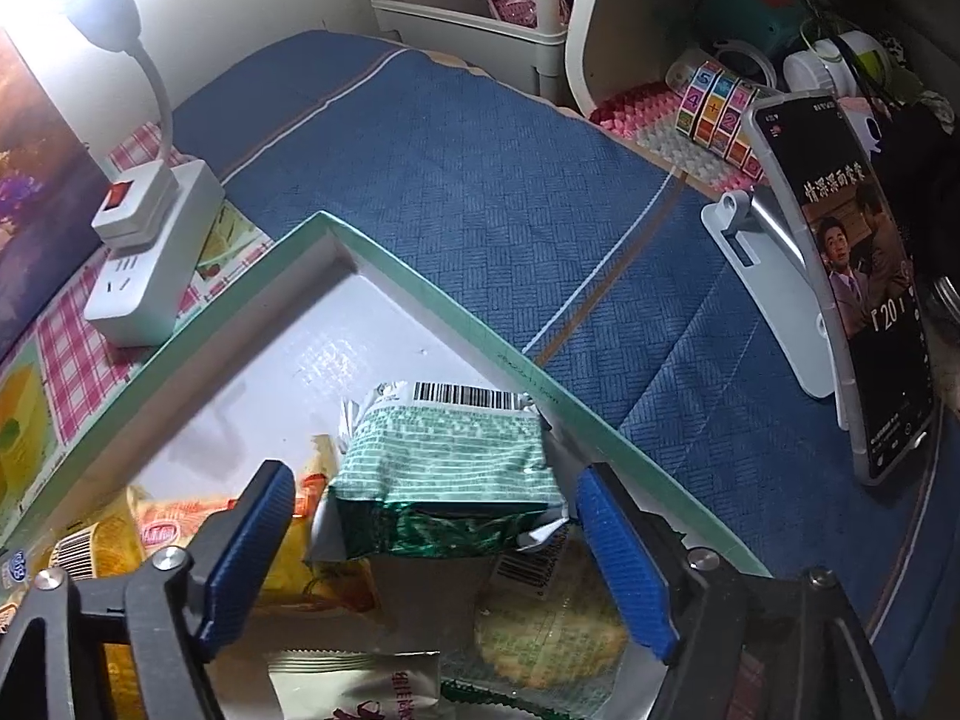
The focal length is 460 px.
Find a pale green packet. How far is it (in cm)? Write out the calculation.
Position in the image: (445, 471)
Edge pixels: (339, 470), (550, 468)
Span in pixels = sqrt((550 - 339)^2 + (470 - 468)^2) = 211 px
Actual span ≈ 5.7 cm
Depth = focal length * actual span / span in pixels = 460 * 5.7 / 211 = 12.4 cm
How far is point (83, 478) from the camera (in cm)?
16.5
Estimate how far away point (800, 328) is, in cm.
16.1
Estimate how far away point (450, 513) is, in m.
0.110
